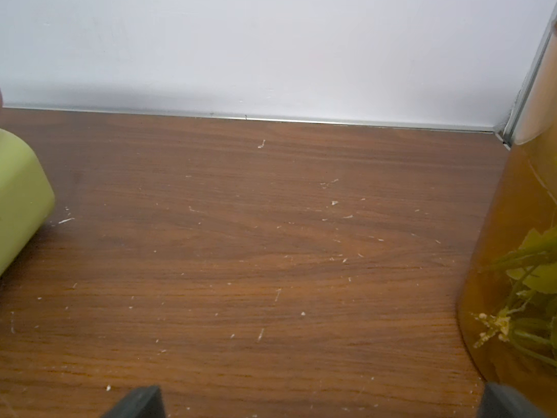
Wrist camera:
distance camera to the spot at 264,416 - 18.6 cm
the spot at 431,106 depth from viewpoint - 44.4 cm
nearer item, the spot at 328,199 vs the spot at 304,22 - The spot at 328,199
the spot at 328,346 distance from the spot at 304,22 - 34.1 cm
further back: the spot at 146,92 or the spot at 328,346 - The spot at 146,92
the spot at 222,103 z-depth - 46.7 cm
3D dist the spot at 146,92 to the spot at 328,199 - 29.0 cm
